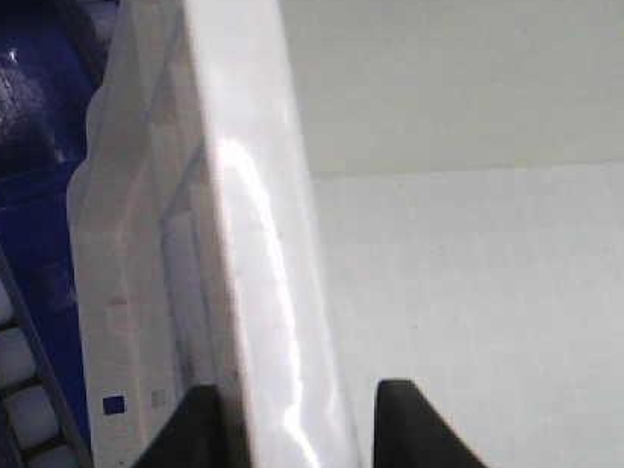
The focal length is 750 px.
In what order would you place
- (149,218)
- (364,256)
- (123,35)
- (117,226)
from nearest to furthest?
(123,35), (149,218), (117,226), (364,256)

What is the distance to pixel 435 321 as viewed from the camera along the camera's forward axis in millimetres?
353

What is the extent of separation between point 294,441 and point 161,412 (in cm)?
8.8

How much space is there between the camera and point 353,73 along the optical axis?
26.9cm

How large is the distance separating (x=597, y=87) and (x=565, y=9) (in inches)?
3.27

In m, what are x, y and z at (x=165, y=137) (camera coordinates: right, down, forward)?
(-0.028, -0.018, 0.142)

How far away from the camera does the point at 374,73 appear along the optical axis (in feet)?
0.889

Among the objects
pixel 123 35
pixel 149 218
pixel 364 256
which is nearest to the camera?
pixel 123 35

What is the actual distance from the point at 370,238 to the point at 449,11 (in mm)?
138

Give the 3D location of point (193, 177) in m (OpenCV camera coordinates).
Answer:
(-0.019, -0.009, 0.120)

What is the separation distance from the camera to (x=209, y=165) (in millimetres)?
111

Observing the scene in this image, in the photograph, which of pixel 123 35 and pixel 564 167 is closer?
pixel 123 35

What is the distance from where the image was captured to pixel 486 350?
359 millimetres

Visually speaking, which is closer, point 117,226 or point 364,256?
point 117,226

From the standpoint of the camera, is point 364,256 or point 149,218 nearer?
point 149,218

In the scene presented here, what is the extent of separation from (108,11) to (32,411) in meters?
0.306

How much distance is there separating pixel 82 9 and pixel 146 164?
356mm

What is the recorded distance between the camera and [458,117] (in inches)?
12.70

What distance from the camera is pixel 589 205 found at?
16.03 inches

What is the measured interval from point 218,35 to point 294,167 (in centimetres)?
2.5

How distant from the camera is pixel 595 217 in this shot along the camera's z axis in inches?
16.00

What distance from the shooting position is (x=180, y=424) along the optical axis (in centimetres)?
9.9

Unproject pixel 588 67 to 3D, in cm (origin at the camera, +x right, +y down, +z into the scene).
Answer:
(11.1, -6.7, 30.6)
